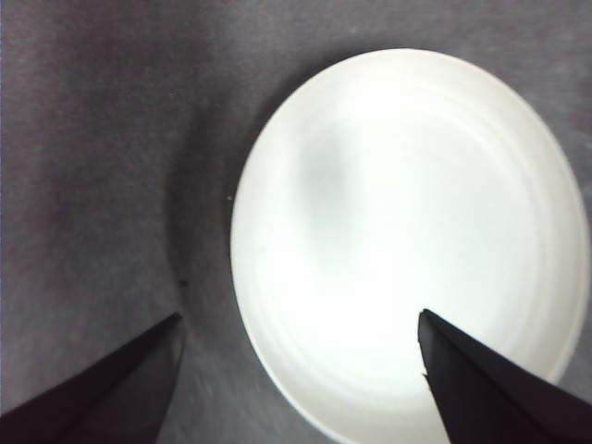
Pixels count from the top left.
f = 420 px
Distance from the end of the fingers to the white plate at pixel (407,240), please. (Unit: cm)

My estimate: 12.6 centimeters.

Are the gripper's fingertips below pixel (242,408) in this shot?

No.

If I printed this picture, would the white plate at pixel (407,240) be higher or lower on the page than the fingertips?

In the picture, the white plate at pixel (407,240) appears higher than the fingertips.

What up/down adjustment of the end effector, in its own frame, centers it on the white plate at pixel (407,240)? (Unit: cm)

Move 2.1 centimeters down.

